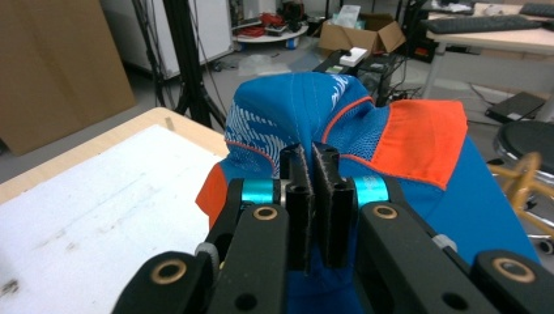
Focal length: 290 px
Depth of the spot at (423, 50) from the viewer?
Depth: 2.440 metres.
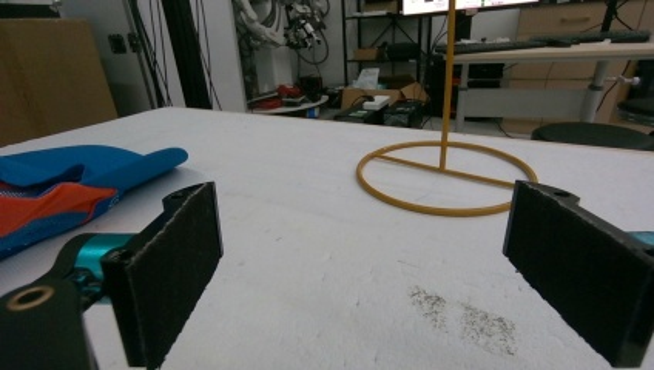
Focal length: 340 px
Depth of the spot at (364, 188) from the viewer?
Depth: 0.295 metres.
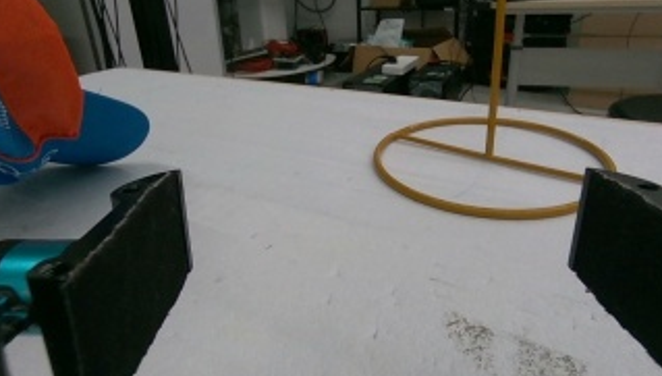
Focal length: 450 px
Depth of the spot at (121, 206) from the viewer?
Depth: 0.080 metres.
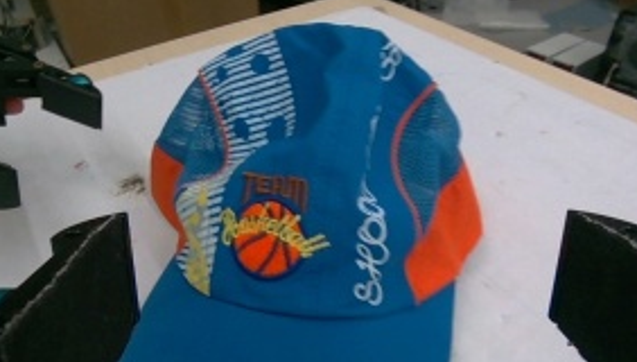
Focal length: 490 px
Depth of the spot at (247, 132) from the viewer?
Depth: 0.259 metres.
